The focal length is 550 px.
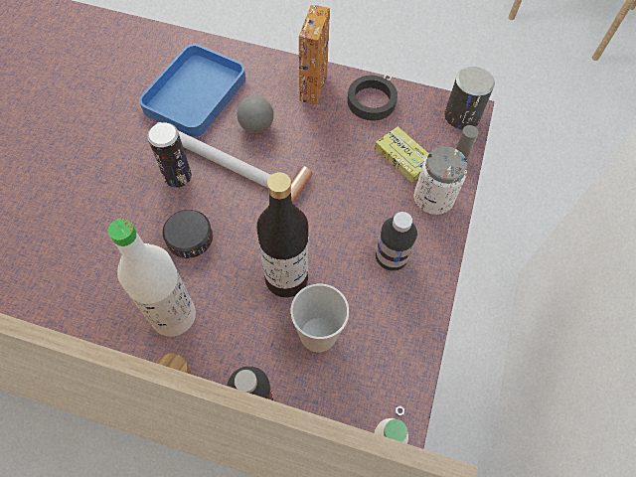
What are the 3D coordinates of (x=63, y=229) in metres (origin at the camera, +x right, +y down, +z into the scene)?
(-0.467, -0.017, 1.013)

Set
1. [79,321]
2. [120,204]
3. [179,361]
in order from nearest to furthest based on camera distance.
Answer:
[179,361] → [79,321] → [120,204]

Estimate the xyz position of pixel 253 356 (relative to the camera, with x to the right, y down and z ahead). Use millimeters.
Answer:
(-105, 194, 908)

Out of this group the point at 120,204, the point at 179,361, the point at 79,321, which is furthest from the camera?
the point at 120,204

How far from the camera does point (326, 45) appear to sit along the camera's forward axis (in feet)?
3.63

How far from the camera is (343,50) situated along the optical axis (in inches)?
87.84

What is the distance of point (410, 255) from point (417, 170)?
17.5 centimetres

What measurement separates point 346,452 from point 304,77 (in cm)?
74.5

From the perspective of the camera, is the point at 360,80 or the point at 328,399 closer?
the point at 328,399

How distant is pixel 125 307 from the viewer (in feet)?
3.10

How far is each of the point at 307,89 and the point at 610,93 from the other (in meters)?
1.56

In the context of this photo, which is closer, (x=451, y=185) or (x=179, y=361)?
(x=179, y=361)

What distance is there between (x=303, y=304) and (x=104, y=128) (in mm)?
580

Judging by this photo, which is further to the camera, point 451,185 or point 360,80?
point 360,80

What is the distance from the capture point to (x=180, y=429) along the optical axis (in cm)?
97.3

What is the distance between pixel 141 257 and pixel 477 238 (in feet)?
4.43

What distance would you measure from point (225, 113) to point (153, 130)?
22.5 cm

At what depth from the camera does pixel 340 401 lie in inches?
34.50

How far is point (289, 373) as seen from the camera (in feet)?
2.94

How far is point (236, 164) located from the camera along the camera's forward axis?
1058mm

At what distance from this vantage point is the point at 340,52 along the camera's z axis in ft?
7.30

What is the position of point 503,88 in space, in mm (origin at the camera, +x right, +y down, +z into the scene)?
(721, -582, 2149)

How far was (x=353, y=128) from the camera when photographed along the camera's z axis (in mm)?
1135
